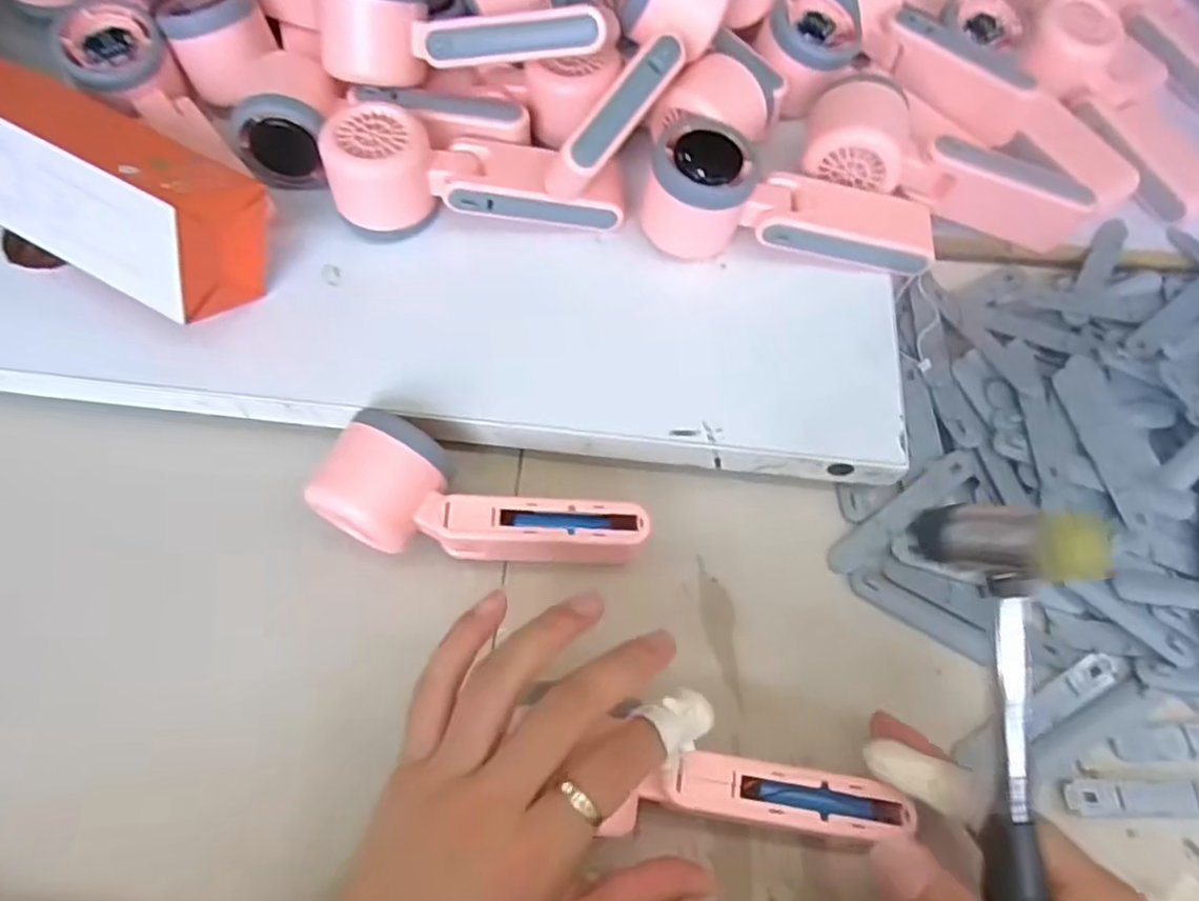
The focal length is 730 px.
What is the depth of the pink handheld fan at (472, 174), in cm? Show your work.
Endpoints: (323, 166), (620, 166)
Physical span: about 17.1 cm
Span in pixels = 620 - 323 = 297 px
Depth = focal length * physical span / span in pixels = 730 * 17.1 / 297 = 42.0 cm
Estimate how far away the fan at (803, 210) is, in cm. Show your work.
Endpoints: (642, 195), (929, 215)
Physical span: about 16.2 cm
Span in pixels = sqrt((929 - 642)^2 + (215 - 195)^2) = 288 px
Depth = focal length * physical span / span in pixels = 730 * 16.2 / 288 = 41.1 cm
